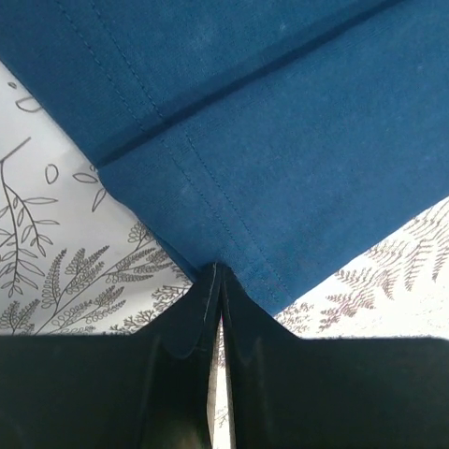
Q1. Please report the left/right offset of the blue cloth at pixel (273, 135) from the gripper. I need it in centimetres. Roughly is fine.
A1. Best guess: 2 cm to the right.

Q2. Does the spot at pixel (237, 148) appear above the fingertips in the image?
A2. Yes.

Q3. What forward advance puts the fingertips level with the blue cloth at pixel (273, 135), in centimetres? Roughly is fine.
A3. That'd be 2 cm.

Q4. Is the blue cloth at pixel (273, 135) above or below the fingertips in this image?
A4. In the image, the blue cloth at pixel (273, 135) is above the fingertips.

